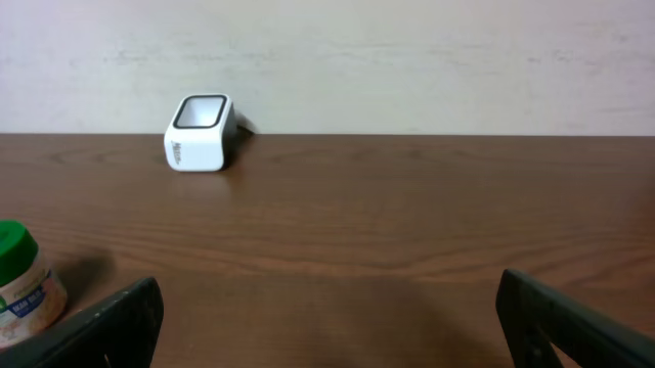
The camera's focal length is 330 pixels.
lateral correction for the green cap: left
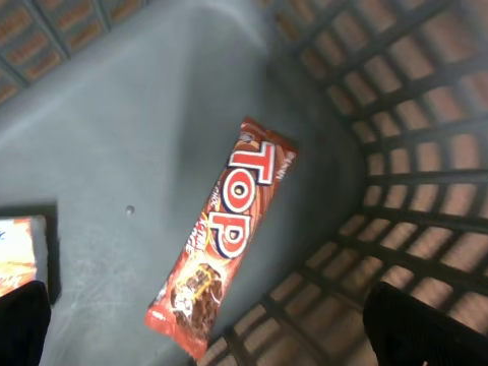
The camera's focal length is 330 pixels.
lateral correction for the grey plastic lattice basket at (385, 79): right
